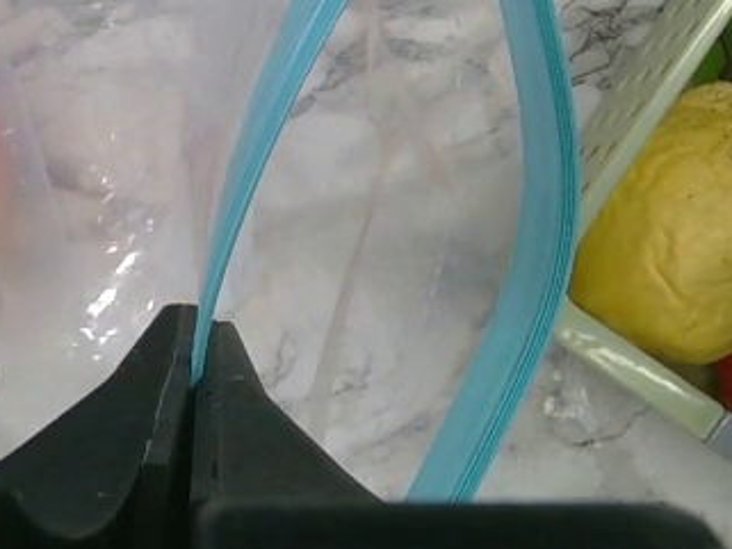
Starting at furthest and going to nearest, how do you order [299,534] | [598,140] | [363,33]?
1. [363,33]
2. [598,140]
3. [299,534]

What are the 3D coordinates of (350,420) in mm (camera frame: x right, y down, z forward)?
(-7, 53, 335)

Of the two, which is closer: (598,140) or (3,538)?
(3,538)

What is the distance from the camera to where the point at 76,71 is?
0.31m

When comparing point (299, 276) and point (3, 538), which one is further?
point (299, 276)

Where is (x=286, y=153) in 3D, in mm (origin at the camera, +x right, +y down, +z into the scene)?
(-30, -44, 324)

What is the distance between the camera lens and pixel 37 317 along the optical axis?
1.040ft

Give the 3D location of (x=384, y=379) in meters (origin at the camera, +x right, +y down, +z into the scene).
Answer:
(0.006, 0.038, 0.336)

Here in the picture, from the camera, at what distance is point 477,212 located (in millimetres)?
335

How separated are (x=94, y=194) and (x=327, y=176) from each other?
0.09 metres

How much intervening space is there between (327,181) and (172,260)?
0.210 feet

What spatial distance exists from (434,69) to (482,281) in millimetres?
79

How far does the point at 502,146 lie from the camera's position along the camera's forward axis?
13.14 inches

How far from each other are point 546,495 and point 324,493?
284 mm

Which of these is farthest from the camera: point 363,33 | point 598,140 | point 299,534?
point 363,33

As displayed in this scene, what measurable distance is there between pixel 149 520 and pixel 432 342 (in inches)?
10.48

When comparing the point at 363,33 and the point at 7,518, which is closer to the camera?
the point at 7,518

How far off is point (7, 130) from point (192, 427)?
251mm

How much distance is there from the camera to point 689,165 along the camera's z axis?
0.902 ft

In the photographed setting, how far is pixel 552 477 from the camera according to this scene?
346mm

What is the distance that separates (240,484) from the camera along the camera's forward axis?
79 mm

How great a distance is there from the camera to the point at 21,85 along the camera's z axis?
31.0 centimetres

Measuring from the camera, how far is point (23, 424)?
0.32 metres
